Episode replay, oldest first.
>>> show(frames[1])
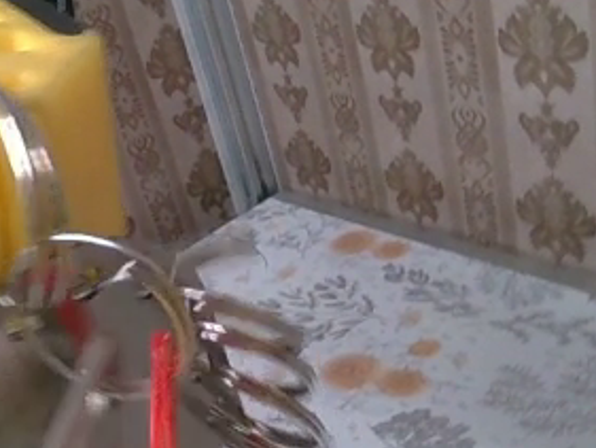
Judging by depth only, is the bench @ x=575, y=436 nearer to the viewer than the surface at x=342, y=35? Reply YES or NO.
YES
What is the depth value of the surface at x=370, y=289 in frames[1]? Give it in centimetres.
68.3 centimeters
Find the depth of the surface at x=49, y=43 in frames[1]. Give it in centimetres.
10.3 centimeters
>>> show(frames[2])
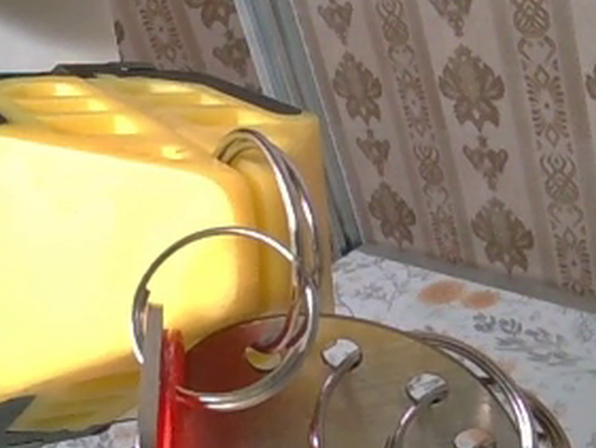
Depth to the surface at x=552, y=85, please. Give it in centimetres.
66.1 centimeters
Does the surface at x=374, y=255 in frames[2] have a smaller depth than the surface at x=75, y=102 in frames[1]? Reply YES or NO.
NO
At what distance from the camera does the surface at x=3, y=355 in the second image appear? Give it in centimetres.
9.4 centimeters
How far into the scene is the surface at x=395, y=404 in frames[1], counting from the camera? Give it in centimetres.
55.7 centimeters
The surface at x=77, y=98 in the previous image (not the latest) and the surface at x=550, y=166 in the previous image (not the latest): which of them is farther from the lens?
the surface at x=550, y=166 in the previous image (not the latest)
